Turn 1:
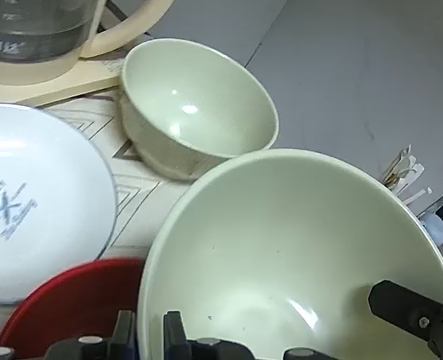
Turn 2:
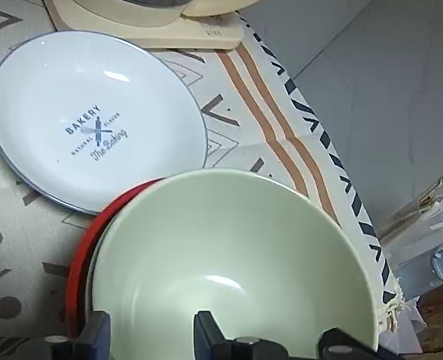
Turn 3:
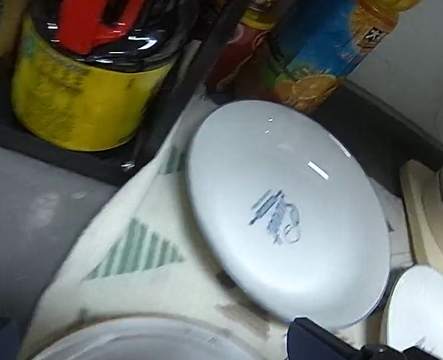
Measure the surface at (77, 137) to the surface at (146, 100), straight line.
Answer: 2.0 inches
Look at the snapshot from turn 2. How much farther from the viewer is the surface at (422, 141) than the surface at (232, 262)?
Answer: 25.1 inches
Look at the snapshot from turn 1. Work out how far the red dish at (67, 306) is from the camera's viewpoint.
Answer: 9.3 inches
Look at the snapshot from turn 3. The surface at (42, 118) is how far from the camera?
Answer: 9.9 inches
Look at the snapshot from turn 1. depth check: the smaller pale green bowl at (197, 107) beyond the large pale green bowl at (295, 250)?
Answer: yep
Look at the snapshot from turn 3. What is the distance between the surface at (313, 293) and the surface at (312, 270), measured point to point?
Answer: 0.9 inches
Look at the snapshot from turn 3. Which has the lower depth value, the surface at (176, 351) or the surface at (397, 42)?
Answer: the surface at (176, 351)
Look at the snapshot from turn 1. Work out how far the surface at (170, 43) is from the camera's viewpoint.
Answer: 15.5 inches
